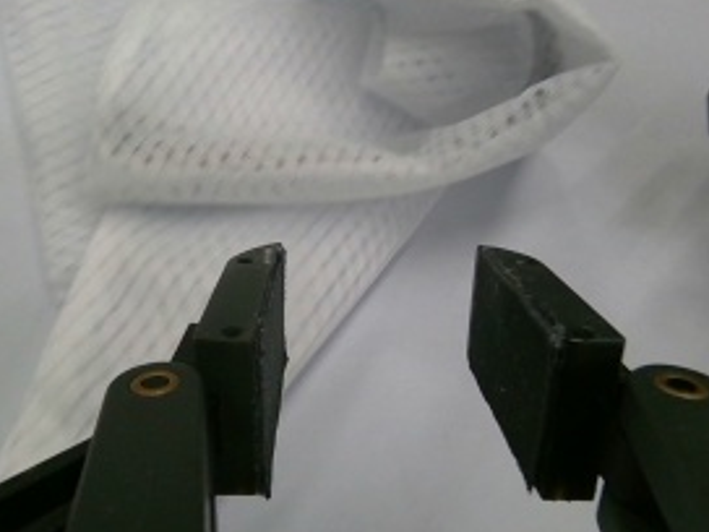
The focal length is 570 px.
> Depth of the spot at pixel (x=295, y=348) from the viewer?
roughly 18.3 centimetres
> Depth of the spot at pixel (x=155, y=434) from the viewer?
roughly 6.2 centimetres
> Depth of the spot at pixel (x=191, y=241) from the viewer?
roughly 19.5 centimetres
